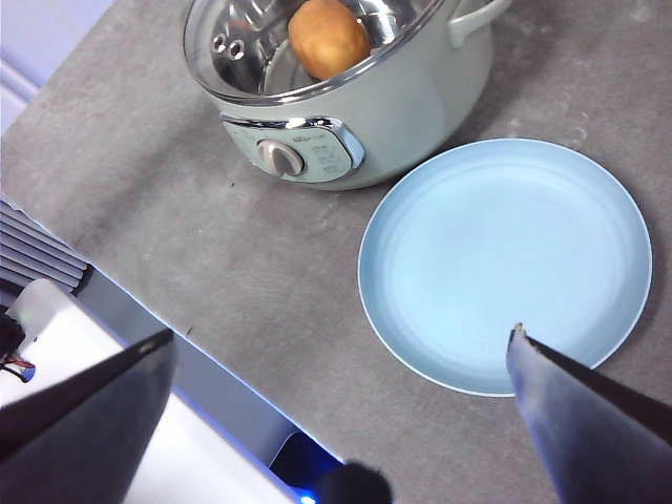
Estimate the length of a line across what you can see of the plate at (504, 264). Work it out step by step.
Real span ≈ 20.2 cm
Edge pixels: (364, 312), (643, 218)
Span in the image = √((643 - 364)² + (312 - 218)²) = 294 px
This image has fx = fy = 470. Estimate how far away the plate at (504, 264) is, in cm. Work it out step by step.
Distance = focal length · real span / span in the image = 470 · 20.2 / 294 = 32.3 cm
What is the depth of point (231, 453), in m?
0.380
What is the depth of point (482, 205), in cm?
38.3
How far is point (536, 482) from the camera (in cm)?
29.5
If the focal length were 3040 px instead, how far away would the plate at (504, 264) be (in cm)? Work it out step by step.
Distance = focal length · real span / span in the image = 3040 · 20.2 / 294 = 208.9 cm
